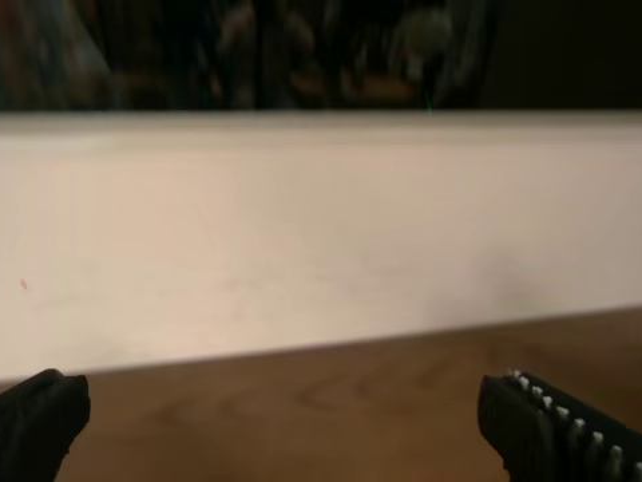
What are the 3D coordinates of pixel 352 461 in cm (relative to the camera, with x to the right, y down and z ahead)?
(4.0, 28.6, 56.8)

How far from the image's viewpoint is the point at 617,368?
0.774 m

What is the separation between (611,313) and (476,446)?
494 millimetres

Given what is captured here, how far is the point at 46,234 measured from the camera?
52.4 cm

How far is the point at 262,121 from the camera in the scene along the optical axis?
562 mm

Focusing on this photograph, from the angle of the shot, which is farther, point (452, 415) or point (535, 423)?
point (452, 415)

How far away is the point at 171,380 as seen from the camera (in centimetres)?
64.9

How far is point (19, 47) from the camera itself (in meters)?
1.201

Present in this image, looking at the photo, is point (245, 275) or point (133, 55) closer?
point (245, 275)

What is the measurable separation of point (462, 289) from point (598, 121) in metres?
0.335

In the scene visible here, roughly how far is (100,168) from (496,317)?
720 mm

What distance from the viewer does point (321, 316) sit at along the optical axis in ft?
2.357

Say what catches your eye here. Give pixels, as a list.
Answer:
- white band (256, 229)

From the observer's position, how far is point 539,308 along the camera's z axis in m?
0.860

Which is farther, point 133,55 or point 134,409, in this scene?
point 133,55

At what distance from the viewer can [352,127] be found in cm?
58.2

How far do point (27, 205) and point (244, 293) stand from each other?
310 mm

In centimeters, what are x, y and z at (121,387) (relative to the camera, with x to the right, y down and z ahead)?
(-29.9, 21.9, 62.5)
